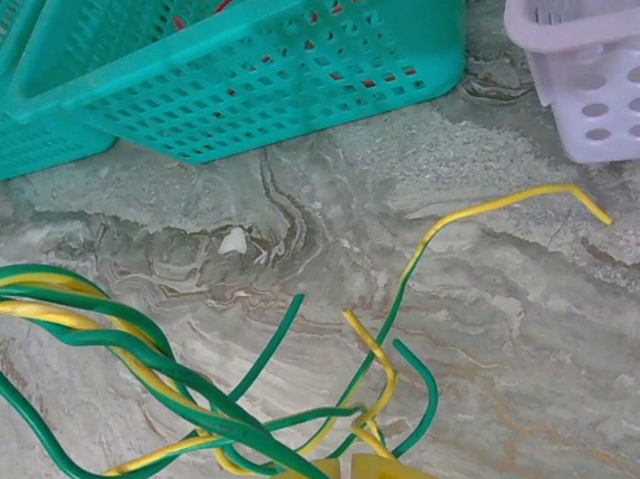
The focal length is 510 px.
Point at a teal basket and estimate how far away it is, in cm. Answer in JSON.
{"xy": [304, 57], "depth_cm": 22.1}
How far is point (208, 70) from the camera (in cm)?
22.5
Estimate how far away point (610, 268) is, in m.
0.194
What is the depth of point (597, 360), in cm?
18.4
